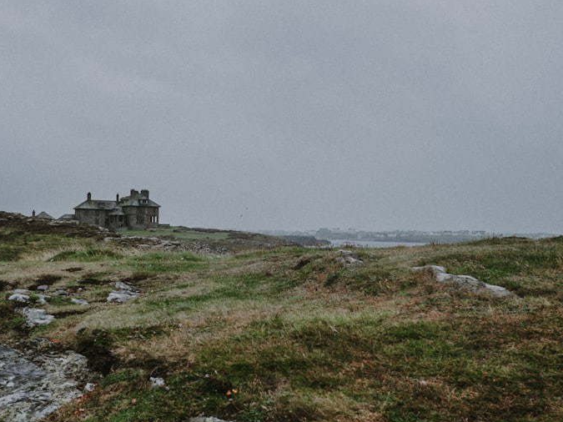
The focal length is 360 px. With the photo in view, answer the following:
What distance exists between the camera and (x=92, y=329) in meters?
7.96

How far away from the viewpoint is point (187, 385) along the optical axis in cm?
547

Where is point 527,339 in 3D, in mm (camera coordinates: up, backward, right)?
(-2169, -6262, 4048)

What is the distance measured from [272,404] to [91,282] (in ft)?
43.4

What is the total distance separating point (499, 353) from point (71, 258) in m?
23.9

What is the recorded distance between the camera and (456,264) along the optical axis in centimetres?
1172

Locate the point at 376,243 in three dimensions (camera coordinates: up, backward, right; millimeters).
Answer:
(-2847, -30296, 7678)

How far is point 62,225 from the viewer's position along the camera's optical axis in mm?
49788

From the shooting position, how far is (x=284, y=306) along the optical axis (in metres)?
9.87

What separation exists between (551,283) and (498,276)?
1365 mm

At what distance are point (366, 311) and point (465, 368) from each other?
2923 millimetres

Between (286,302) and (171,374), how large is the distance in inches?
207

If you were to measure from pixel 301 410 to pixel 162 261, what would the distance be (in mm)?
18890

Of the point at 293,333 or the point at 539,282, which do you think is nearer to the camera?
the point at 293,333

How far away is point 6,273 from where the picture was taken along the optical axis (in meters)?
15.5

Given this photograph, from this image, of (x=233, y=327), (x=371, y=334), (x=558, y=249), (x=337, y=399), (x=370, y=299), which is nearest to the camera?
(x=337, y=399)

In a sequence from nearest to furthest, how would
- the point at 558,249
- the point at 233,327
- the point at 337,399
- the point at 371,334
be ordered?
the point at 337,399
the point at 371,334
the point at 233,327
the point at 558,249

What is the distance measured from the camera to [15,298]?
10.6 m

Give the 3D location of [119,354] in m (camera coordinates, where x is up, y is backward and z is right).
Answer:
(-2.84, -6.69, -3.18)

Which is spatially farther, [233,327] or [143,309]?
[143,309]

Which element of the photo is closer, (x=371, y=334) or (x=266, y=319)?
(x=371, y=334)

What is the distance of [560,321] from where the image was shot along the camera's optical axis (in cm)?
691

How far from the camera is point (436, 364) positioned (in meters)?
5.64
